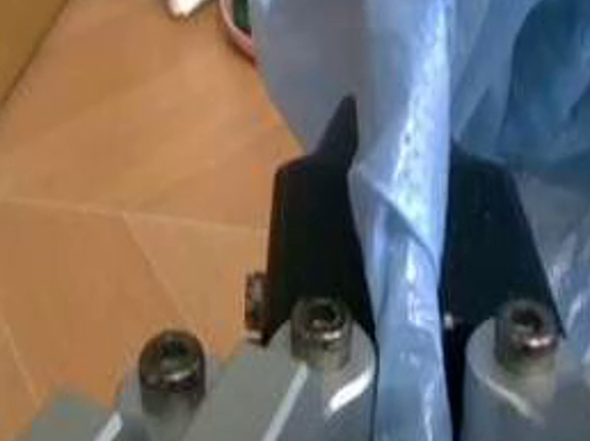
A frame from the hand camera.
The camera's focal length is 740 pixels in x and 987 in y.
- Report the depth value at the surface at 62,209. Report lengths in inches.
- 31.1 in
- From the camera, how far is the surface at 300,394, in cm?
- 8.5 cm
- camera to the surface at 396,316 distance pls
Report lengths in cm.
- 9.9 cm
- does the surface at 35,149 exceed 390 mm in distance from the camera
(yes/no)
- Yes
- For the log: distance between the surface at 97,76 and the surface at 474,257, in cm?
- 86.0 cm
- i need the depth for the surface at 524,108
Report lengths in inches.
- 8.1 in
